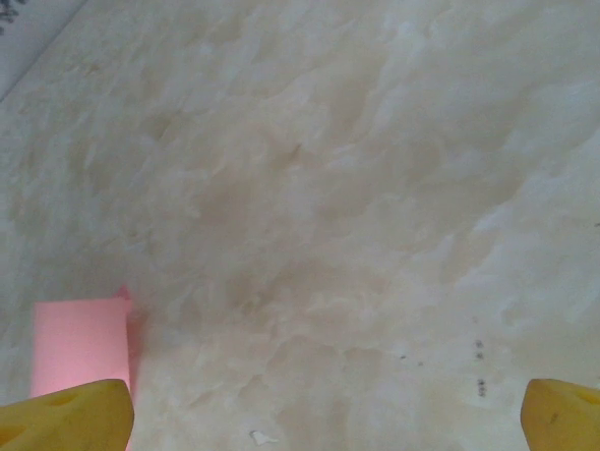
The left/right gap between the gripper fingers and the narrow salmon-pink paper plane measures 16 cm to the left.
